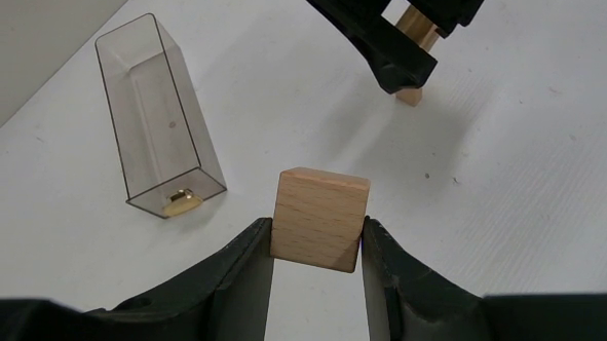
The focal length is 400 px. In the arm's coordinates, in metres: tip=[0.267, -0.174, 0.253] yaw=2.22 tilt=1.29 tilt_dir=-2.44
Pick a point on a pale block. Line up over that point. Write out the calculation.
Pale block: at (320, 201)
Spot straight below the gripper: (315, 227)
Offset right in the picture ~ 0.007 m
Offset up in the picture ~ 0.002 m
Picture right, in the arm's axes = (cos(yaw), sin(yaw)) = (cos(2.22), sin(2.22)) = (-0.605, 0.797)
Picture up, in the arm's axes = (-sin(yaw), cos(yaw)) = (-0.797, -0.605)
Move = offset right * picture right + offset up * picture up = 0.007 * (-0.605, 0.797) + 0.002 * (-0.797, -0.605) = (-0.006, 0.004) m
Goal = tip + move = (0.267, -0.174) + (-0.006, 0.004) = (0.261, -0.170) m
Distance to move = sqrt((-0.006)**2 + 0.004**2) = 0.007 m
Lined up already (within 0.02 m)? 0.007 < 0.02, so yes
